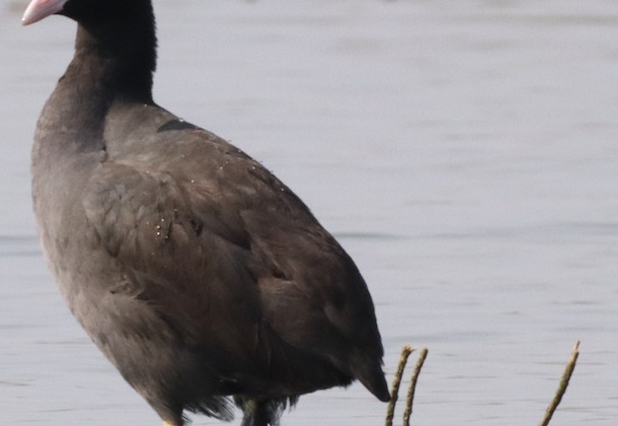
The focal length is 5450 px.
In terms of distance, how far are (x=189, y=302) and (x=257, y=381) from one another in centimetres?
33

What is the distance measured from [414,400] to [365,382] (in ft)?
10.4

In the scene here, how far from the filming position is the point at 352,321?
17.1m

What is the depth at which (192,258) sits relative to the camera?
684 inches

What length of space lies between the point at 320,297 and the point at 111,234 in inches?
30.8

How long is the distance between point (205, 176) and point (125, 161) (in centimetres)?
37

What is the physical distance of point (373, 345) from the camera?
1714cm

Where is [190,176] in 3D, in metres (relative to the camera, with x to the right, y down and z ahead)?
(-0.38, -0.12, 17.65)

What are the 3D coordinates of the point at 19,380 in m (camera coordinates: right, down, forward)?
(-1.11, 0.64, 20.94)

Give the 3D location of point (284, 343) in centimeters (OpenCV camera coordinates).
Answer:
(-8, 41, 1707)

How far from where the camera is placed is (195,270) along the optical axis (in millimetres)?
17367

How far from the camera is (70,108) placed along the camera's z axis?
60.9ft

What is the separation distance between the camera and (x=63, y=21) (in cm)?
4863

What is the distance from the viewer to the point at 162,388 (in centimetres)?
1770

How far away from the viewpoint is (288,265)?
56.8 ft

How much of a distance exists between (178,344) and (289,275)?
17.9 inches

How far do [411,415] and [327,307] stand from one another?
254cm

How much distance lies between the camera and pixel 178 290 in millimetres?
17400
